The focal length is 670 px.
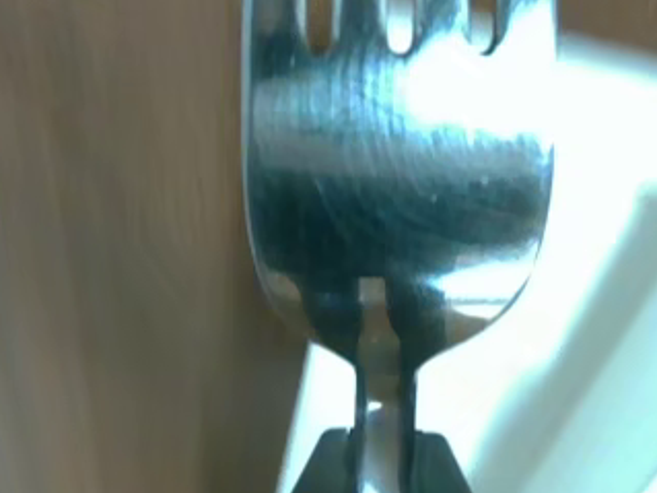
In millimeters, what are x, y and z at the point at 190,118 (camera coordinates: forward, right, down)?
(214, -43, -41)

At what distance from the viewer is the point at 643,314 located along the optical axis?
21.3 centimetres

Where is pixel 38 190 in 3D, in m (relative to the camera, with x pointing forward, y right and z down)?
(0.248, -0.104, -0.020)

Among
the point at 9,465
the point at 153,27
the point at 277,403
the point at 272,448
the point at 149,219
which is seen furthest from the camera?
the point at 9,465

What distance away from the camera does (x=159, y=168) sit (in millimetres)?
229

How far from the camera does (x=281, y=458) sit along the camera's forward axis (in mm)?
325

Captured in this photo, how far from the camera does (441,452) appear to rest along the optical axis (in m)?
0.083

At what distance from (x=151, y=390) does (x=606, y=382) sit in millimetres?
196

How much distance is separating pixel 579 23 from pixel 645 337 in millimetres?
106

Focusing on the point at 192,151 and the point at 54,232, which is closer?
the point at 192,151

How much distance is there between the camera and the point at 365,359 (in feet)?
0.276

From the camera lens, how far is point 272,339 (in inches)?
10.73

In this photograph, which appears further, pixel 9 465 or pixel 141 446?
pixel 9 465

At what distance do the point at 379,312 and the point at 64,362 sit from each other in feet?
0.872

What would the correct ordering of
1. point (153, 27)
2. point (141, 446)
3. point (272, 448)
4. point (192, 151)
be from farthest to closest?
point (141, 446) → point (272, 448) → point (192, 151) → point (153, 27)

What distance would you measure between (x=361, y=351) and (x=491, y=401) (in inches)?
7.61

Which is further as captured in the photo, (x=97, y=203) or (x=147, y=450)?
(x=147, y=450)

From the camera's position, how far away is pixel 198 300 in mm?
267

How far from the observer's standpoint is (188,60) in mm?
201

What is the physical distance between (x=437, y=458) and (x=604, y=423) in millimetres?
178

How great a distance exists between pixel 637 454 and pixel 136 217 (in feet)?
0.624

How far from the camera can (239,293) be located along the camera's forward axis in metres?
0.260

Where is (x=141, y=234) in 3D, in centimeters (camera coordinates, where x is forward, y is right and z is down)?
(25.0, -6.8, -0.5)
